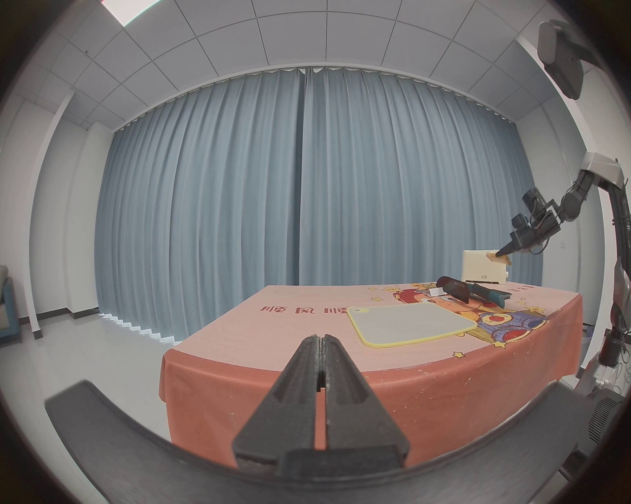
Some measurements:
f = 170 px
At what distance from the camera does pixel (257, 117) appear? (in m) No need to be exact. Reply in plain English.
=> Pixel (257, 117) sits about 1.3 m away.
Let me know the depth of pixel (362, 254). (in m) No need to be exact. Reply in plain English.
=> Approximately 1.2 m.
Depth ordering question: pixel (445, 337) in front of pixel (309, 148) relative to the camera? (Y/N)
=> Y
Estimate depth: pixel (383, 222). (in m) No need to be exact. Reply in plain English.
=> Approximately 1.2 m.
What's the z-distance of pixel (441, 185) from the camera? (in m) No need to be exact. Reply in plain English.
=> I'd estimate 1.2 m.
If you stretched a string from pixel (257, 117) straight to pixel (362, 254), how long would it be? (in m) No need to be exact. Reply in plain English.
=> ~1.6 m
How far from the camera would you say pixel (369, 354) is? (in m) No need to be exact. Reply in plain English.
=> Around 0.2 m.
